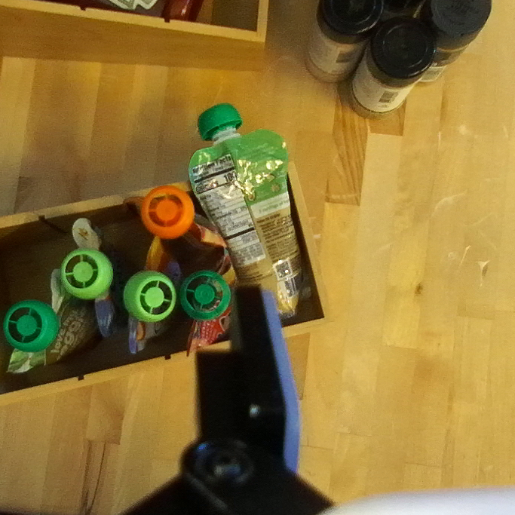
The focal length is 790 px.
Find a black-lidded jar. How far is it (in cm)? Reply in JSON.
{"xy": [350, 3], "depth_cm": 54.7}
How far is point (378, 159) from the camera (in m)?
0.644
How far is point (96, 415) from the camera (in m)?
0.638
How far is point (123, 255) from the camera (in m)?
0.644
